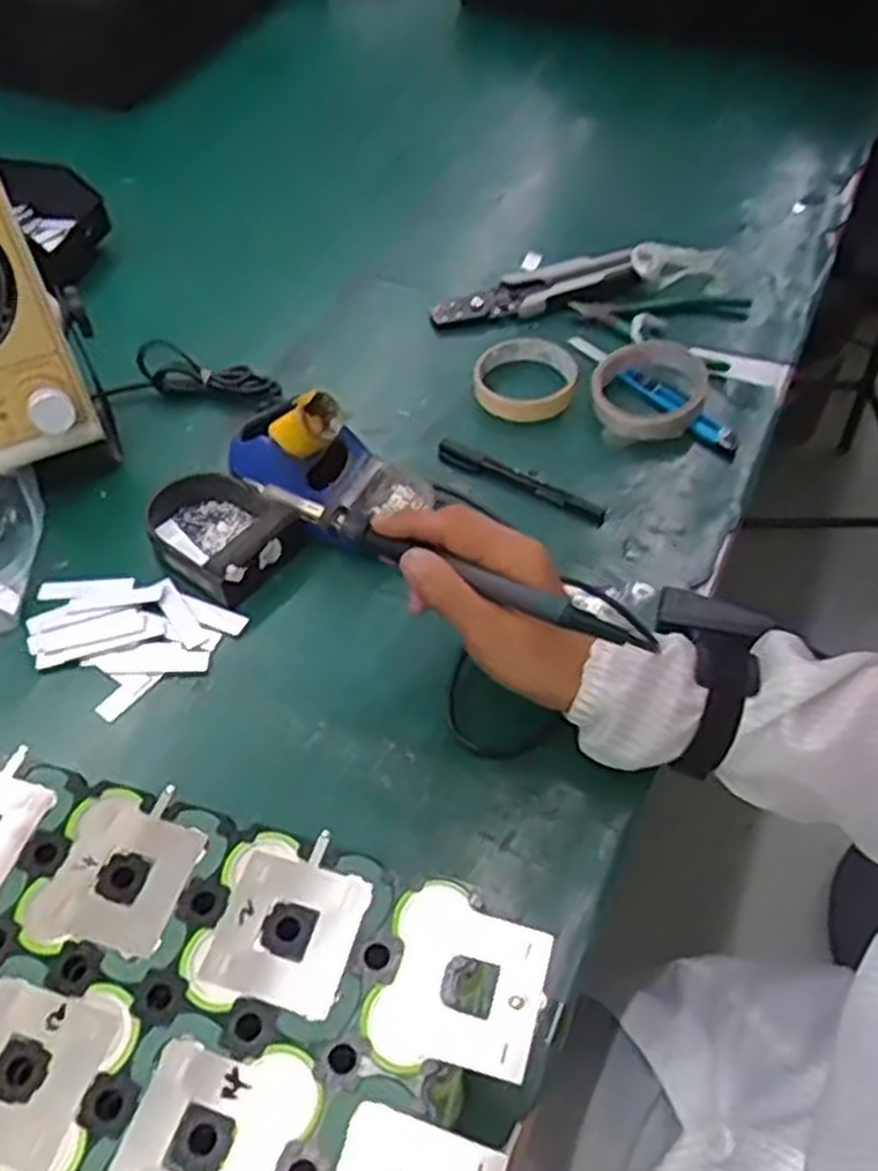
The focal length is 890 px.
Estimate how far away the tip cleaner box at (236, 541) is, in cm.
62.8
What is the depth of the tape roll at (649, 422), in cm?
70.9
